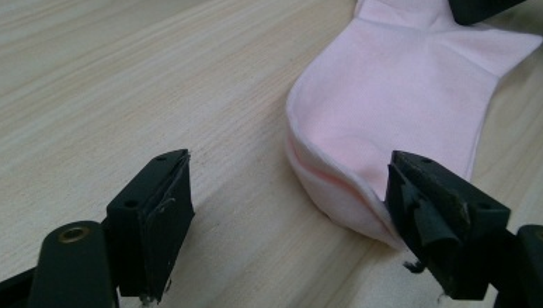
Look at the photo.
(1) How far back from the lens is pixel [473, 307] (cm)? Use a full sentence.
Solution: From the lens, pixel [473, 307] is about 9.3 cm away.
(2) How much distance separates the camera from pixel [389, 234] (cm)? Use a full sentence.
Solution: The distance from the camera to pixel [389, 234] is 9.4 cm.
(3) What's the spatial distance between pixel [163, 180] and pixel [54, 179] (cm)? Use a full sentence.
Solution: The 3D distance between pixel [163, 180] and pixel [54, 179] comes to 6.1 cm.
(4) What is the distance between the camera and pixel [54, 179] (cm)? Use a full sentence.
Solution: In camera coordinates, pixel [54, 179] has a depth of 10.8 cm.
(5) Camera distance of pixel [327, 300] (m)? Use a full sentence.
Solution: Pixel [327, 300] sits 0.100 m from the camera.
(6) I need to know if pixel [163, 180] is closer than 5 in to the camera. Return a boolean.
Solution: true
